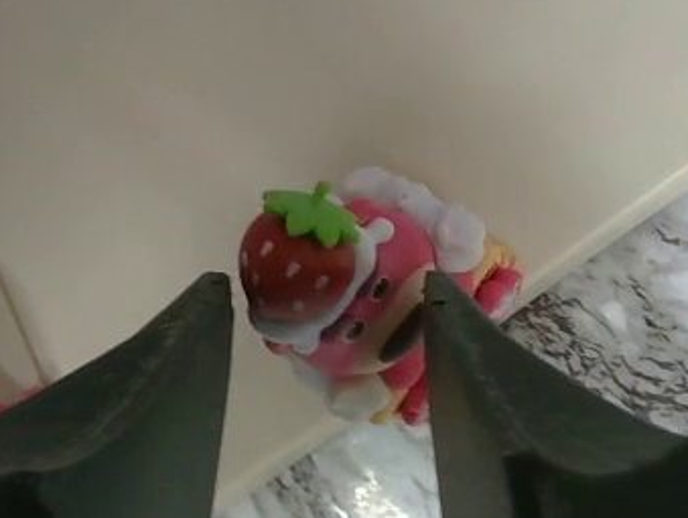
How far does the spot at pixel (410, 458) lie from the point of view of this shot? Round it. Measured from the camera, the spot at pixel (410, 458) is 23 cm away.
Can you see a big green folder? no
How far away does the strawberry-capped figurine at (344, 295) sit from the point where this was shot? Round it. The picture puts the strawberry-capped figurine at (344, 295) at a depth of 14 cm.
